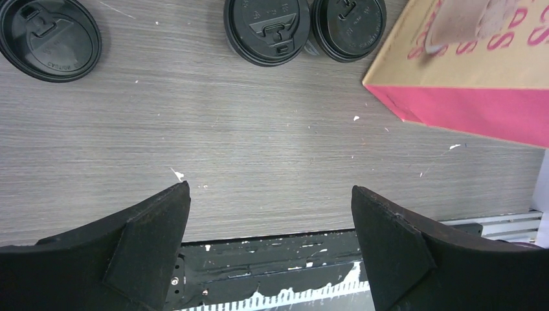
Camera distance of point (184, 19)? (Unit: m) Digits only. 0.338
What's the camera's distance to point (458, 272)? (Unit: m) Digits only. 0.064
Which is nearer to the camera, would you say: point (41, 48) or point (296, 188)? point (41, 48)
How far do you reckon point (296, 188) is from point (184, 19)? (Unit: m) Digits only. 0.278
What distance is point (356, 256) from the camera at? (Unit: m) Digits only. 0.511
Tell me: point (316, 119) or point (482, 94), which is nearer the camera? point (482, 94)
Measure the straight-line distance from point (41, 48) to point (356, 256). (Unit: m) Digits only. 0.541
